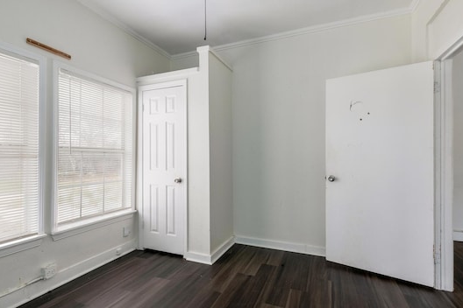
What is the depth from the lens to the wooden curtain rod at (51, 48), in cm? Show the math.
Edges: (25, 39), (71, 58)
True size across the line of sight ≈ 43.9 cm
Size in pixels = sqrt((71 - 25)^2 + (58 - 39)^2) = 50 px
Focal length ≈ 230 px
Distance = focal length * true size / size in pixels = 230 * 43.9 / 50 = 201.9 cm
